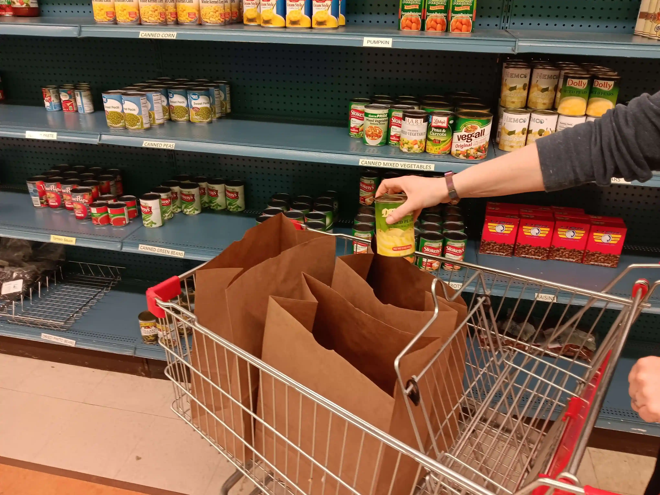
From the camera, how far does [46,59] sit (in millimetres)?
2398

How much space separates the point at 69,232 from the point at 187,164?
0.66 meters

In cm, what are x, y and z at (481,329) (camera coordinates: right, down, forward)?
(36, 20, 112)

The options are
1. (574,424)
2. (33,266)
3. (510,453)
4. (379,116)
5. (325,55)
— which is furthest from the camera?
(33,266)

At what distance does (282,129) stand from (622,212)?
5.09 feet

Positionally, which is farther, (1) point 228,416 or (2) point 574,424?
(1) point 228,416

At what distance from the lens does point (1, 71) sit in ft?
8.10

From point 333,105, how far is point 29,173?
5.98ft

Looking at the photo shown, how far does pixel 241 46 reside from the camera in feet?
7.08

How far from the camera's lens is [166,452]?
1892 mm

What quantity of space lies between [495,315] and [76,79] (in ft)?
7.72

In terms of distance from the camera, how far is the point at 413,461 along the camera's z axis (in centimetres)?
91

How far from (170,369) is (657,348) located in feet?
7.41

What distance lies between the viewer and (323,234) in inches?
46.6

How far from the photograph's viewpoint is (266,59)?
215 centimetres

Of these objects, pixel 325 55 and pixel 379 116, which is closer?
pixel 379 116

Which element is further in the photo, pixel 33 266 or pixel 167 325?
pixel 33 266

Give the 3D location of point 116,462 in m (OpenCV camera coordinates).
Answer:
(-0.84, 0.85, 1.84)

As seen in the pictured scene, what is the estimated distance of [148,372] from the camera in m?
2.31

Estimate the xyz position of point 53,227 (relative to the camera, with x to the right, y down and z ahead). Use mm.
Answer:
(-1277, -93, 2156)

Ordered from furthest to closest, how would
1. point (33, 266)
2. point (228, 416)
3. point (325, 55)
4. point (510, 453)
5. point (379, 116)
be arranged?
point (33, 266)
point (325, 55)
point (379, 116)
point (510, 453)
point (228, 416)

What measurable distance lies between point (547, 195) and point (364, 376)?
1.66 m

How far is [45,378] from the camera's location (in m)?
2.28
